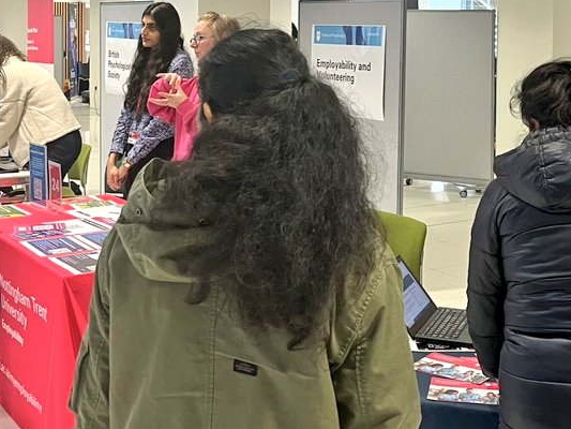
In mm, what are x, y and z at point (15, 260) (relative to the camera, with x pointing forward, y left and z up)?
(3658, 999, -169)

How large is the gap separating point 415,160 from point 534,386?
25.3 ft

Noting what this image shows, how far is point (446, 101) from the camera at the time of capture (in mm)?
9107

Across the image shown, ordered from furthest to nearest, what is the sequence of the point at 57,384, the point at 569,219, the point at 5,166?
the point at 5,166
the point at 57,384
the point at 569,219

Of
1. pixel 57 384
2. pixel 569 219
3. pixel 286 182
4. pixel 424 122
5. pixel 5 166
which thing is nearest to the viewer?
pixel 286 182

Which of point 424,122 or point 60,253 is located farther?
point 424,122

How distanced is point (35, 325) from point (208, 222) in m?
2.42

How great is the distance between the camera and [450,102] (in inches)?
358

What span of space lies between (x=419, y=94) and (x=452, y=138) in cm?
53

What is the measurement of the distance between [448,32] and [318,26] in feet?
16.0

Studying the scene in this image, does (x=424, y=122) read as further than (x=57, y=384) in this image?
Yes

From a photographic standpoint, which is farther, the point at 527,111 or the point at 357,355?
the point at 527,111

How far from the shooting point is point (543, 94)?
6.72ft

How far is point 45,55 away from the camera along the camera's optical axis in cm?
736

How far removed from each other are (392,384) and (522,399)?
0.79 m

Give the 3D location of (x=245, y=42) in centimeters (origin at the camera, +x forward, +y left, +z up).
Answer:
(129, 5, 23)

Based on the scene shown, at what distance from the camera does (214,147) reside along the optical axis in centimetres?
124

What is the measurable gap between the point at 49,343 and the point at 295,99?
7.60 feet

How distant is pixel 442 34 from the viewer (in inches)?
353

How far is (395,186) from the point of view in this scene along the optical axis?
4.21m

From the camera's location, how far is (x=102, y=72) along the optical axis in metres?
6.62

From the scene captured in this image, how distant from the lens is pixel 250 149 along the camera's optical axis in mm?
1225

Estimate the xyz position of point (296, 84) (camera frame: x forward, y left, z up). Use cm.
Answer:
(128, -1, 17)
